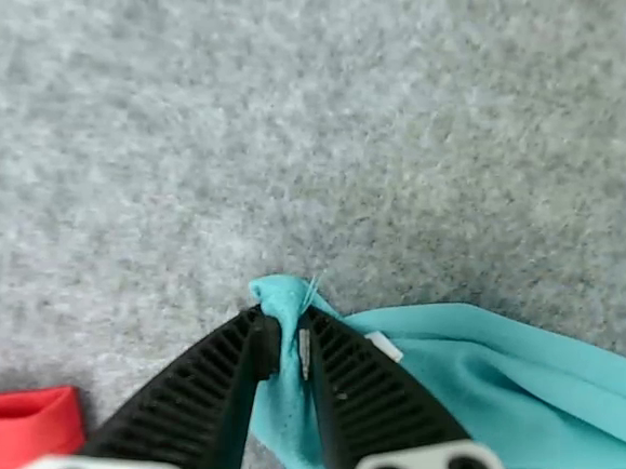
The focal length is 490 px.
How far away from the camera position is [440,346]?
122 mm

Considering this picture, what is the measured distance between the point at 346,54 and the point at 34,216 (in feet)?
0.263

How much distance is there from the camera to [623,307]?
0.130m

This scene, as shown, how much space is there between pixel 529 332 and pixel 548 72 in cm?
6.1

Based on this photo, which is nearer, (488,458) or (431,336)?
(488,458)

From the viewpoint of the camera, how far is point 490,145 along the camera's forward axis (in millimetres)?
115

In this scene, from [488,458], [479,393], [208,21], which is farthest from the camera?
[479,393]

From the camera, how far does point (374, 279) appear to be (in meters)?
0.123

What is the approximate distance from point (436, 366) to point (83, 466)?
82 mm

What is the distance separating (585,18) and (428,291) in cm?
7.0

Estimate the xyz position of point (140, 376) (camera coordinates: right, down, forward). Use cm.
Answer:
(-4.5, 3.7, 12.7)

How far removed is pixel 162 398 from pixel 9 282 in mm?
55

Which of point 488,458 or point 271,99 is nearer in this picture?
point 488,458

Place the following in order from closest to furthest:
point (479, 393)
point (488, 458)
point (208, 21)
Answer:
point (488, 458) → point (208, 21) → point (479, 393)

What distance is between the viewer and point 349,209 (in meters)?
0.118

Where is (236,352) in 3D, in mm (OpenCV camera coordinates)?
(-17, 26, 107)

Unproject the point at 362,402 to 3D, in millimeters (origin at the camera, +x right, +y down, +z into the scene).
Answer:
(9, 31, 92)

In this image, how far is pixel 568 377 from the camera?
0.125 metres

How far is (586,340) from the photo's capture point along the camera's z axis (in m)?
0.132

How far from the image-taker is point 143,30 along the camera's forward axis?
0.103 m

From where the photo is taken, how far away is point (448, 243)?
4.79 inches

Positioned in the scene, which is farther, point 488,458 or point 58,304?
point 58,304

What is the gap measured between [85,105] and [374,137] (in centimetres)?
6.4
